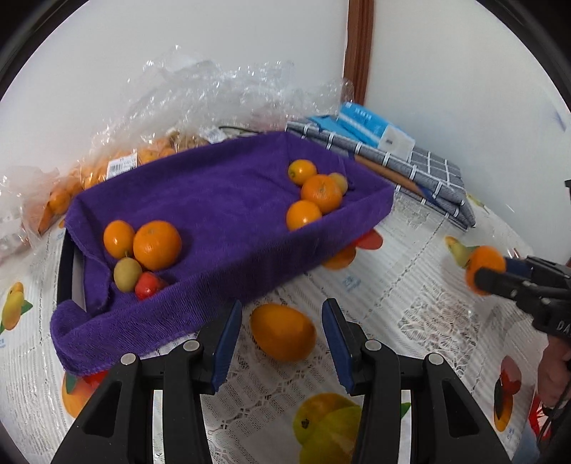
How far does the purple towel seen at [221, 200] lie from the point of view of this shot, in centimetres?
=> 22.4
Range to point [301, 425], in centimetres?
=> 9.2
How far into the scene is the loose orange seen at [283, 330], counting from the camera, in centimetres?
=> 10.9
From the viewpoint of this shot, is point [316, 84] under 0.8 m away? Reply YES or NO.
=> YES
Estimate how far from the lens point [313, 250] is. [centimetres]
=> 16.3
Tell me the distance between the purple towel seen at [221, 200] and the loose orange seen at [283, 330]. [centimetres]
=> 16.3
